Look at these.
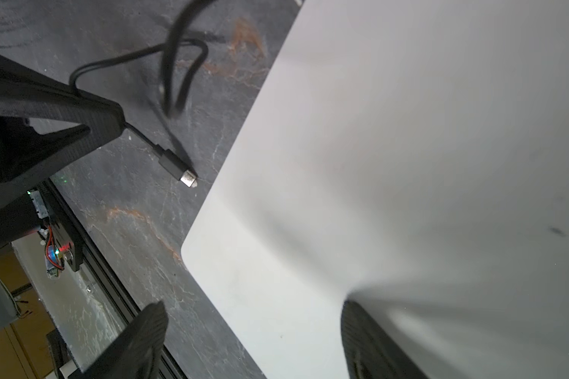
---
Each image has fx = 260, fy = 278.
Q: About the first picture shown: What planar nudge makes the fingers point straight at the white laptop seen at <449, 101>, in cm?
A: right: 4.7cm, up: 7.4cm
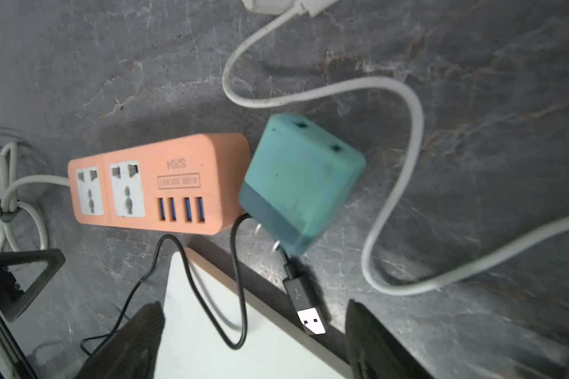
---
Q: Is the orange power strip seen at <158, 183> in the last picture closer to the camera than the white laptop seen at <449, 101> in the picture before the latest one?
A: no
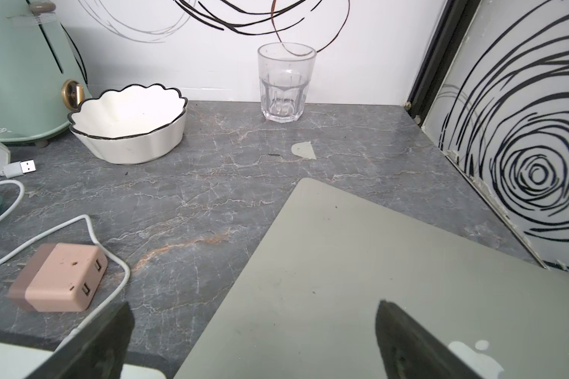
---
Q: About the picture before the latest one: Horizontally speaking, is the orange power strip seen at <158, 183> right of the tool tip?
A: no
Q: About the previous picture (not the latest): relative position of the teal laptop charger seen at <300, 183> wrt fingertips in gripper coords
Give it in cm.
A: right: 1.7cm, up: 3.8cm, forward: 2.5cm
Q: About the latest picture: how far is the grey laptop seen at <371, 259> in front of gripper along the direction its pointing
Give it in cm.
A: about 9.5cm
